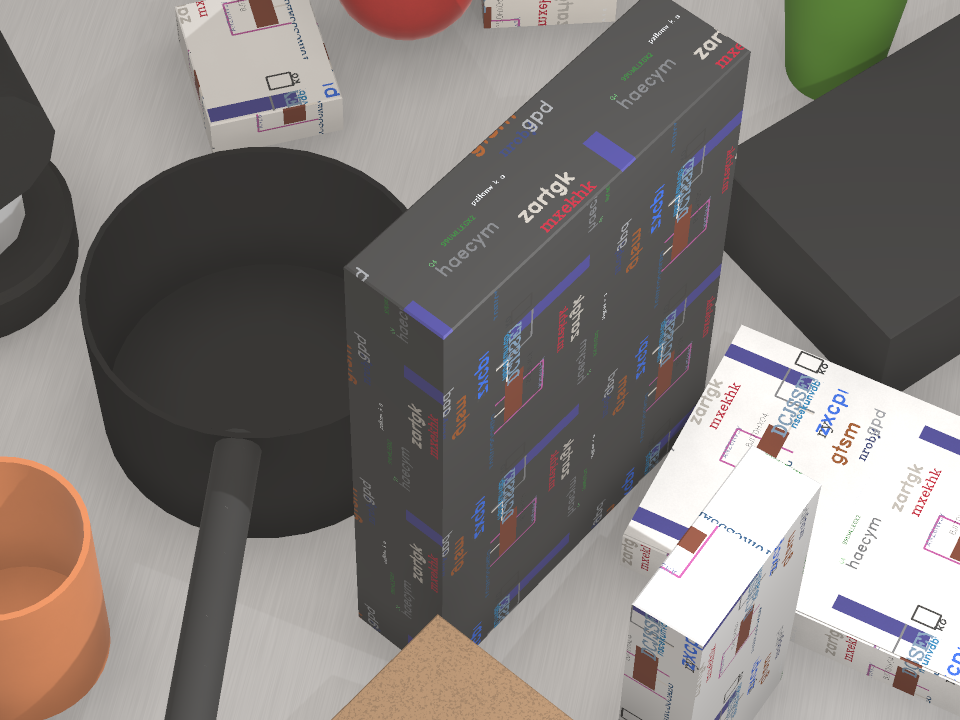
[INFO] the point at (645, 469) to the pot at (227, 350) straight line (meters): 0.2
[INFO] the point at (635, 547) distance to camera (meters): 1.4
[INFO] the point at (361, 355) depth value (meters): 1.2
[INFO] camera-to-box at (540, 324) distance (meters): 1.2
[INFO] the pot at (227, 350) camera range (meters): 1.5
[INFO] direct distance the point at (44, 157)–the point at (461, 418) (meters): 0.3
